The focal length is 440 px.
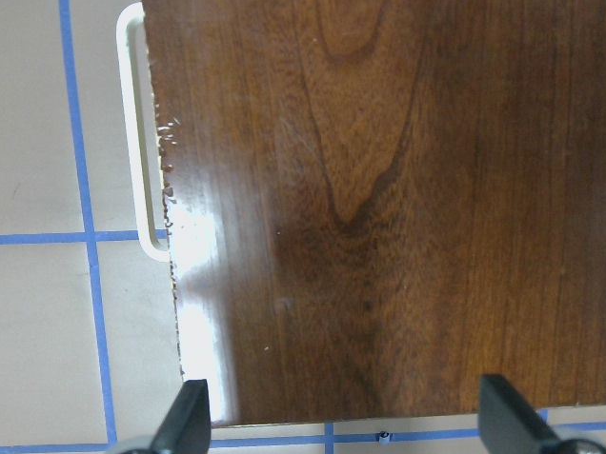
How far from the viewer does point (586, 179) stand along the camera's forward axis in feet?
0.807

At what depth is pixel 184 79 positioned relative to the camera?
233 millimetres

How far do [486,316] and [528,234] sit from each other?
0.173 ft

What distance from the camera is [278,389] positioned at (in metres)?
0.259

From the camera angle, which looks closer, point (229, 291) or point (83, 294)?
point (229, 291)

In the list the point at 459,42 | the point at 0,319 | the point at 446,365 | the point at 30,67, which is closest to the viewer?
the point at 459,42

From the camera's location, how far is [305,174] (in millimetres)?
242

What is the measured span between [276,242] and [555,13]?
19.3 cm

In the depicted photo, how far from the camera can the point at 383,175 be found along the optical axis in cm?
24.3

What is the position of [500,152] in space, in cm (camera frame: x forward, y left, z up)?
(24.3, -10.9, 4.1)

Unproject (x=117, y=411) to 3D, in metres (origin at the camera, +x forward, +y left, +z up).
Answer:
(0.486, 0.204, -0.203)

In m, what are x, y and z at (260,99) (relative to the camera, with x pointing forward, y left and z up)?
(0.235, 0.023, 0.068)

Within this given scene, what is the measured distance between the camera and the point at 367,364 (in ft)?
0.848

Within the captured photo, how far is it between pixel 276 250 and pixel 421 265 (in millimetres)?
83

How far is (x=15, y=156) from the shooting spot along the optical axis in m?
0.444

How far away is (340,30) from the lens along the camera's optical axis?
232 mm

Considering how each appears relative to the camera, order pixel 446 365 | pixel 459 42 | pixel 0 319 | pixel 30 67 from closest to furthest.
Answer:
pixel 459 42 → pixel 446 365 → pixel 30 67 → pixel 0 319

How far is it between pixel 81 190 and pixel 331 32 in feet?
1.083

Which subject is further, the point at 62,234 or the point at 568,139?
the point at 62,234

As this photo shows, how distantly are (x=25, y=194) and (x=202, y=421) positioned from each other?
413mm

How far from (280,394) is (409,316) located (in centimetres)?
8.8

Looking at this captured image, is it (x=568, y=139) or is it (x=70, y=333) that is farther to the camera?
(x=70, y=333)

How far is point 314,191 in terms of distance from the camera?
243 millimetres
